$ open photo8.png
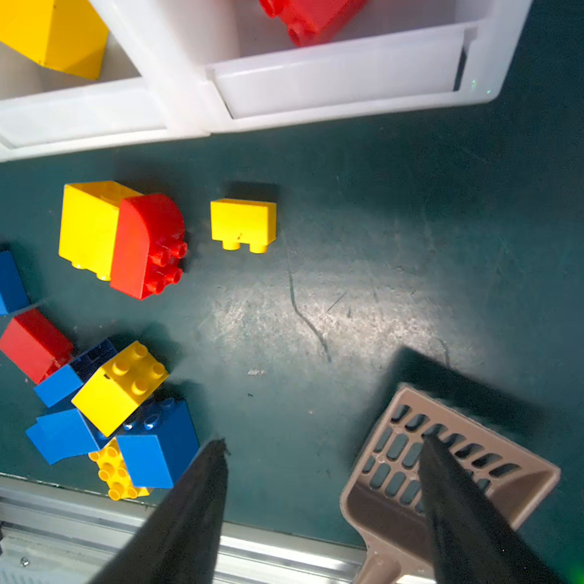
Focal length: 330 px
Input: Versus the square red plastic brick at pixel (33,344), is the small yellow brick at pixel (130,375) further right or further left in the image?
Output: right
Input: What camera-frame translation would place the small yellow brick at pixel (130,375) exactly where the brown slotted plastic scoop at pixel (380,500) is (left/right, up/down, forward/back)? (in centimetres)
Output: right: 15.6; down: 7.8; forward: 1.0
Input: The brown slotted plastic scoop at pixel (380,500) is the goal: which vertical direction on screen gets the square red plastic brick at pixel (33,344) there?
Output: down
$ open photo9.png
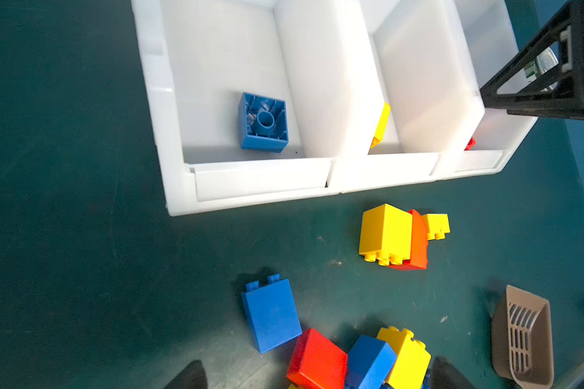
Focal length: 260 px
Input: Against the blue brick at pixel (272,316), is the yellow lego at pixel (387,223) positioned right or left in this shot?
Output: right
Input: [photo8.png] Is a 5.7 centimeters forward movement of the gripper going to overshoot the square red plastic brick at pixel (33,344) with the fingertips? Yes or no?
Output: no
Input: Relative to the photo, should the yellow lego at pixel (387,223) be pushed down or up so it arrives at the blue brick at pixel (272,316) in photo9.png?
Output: down
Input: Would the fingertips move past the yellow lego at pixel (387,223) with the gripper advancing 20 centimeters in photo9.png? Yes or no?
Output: yes
